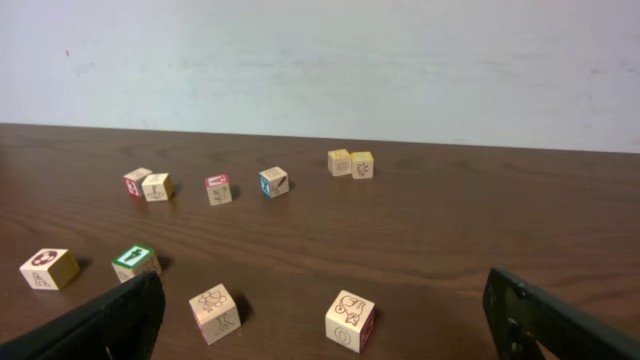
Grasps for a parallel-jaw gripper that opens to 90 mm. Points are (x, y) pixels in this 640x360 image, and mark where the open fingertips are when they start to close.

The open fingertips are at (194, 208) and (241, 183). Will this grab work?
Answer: Yes

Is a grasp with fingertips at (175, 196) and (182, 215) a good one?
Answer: No

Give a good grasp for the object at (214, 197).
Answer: [[205, 208], [234, 184]]

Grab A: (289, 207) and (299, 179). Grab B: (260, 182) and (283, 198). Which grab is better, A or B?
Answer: B

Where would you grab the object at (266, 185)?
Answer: [[259, 195], [290, 182]]

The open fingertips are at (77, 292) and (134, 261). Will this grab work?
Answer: No

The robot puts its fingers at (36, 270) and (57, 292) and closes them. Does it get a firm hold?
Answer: Yes

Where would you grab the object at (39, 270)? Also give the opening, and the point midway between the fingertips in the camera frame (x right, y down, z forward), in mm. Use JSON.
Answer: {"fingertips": [[25, 294], [85, 259]], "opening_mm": 55, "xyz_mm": [-269, 101, 333]}

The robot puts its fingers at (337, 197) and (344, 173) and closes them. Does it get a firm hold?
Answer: No

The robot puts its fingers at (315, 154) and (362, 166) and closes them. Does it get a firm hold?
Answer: No

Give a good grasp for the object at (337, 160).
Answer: [[322, 165], [379, 168]]

